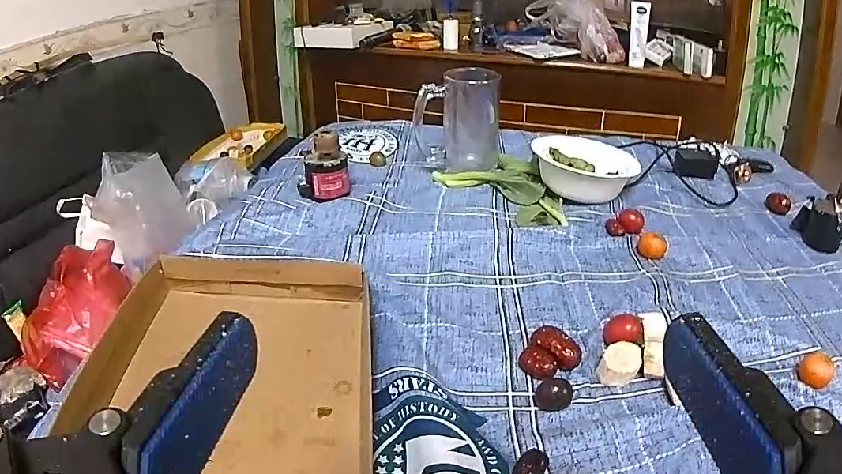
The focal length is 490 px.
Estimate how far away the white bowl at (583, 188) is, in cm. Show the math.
Physical size ≈ 12.1 cm
Edges: (538, 158), (628, 182)
Size in the image = √((628 − 538)² + (182 − 158)²) = 93 px
Distance = focal length × physical size ÷ size in the image = 490 × 12.1 ÷ 93 = 63.8 cm
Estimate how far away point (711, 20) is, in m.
1.162
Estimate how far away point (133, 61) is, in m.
1.139
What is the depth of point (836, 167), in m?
2.722
